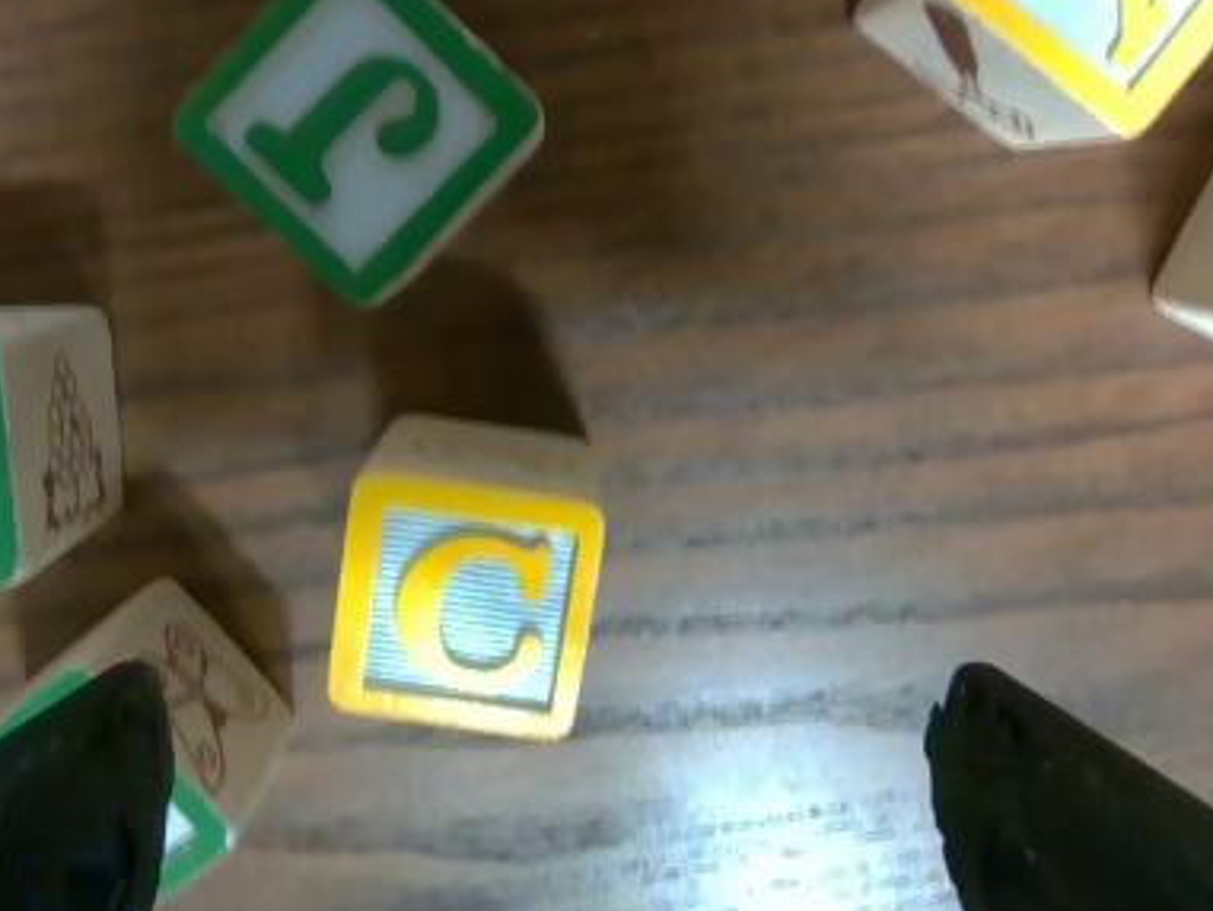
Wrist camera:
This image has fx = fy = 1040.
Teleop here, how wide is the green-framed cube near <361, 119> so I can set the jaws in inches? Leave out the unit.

1.2

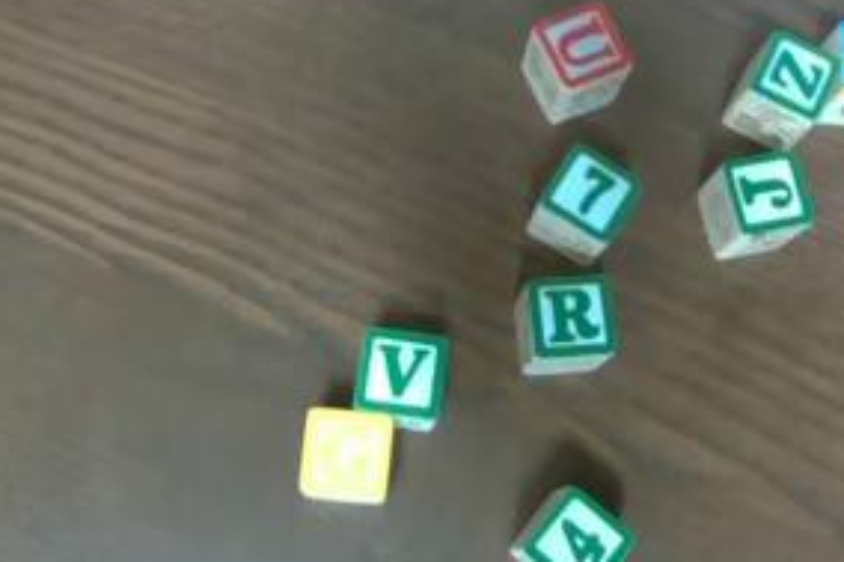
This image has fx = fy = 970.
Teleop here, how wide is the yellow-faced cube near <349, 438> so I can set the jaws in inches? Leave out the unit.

1.2

